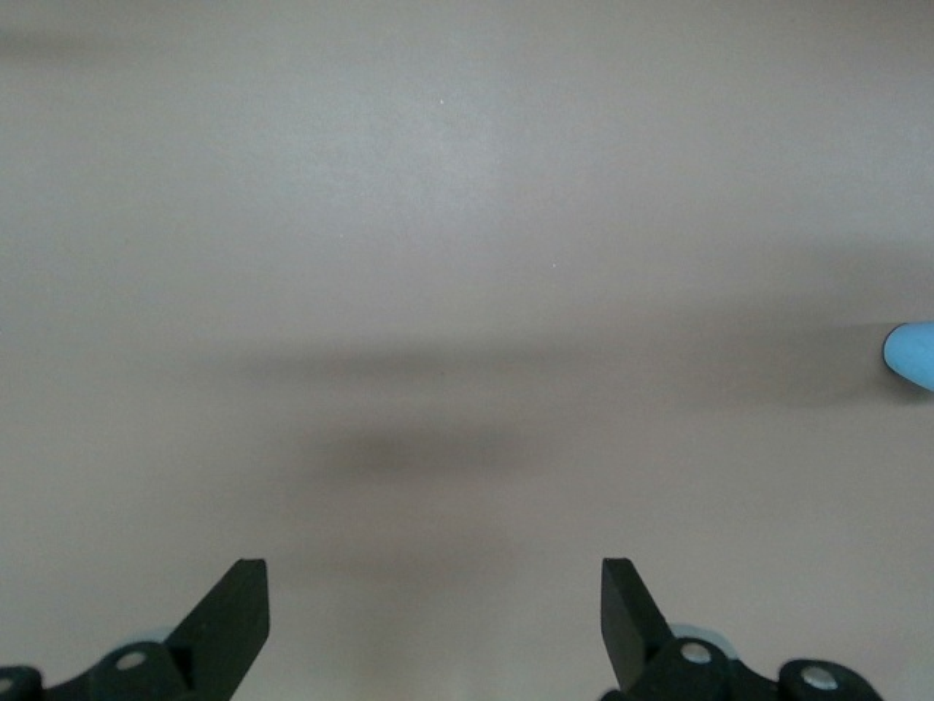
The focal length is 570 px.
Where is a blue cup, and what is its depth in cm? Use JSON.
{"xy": [911, 355], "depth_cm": 55.0}
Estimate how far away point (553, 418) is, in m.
0.57
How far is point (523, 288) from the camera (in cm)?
53.1
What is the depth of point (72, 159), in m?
0.47
